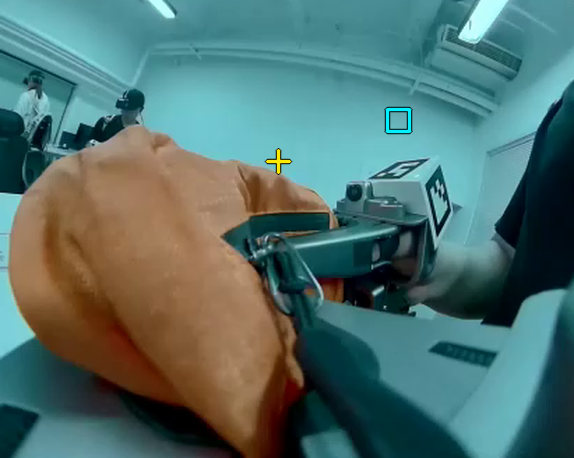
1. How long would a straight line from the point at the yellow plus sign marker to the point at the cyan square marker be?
1.43 m
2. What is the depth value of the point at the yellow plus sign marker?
2.22 m
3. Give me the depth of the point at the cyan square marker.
2.09 m
